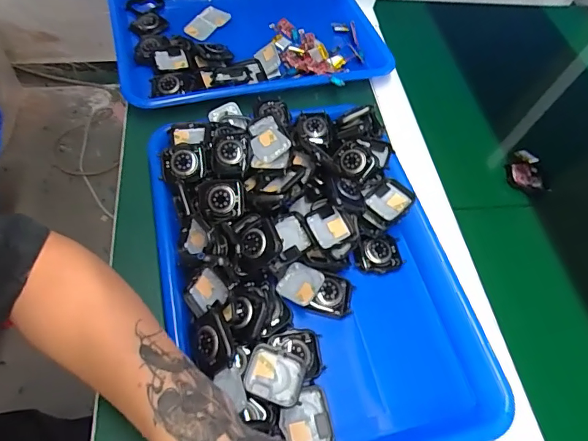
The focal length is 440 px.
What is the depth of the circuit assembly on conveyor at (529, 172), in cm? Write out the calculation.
Edge pixels: (527, 150), (527, 194)
Actual size: about 5.1 cm
Apparent size = 194 - 150 = 44 px
Distance from the camera = focal length * actual size / apparent size = 440 * 5.1 / 44 = 51.0 cm
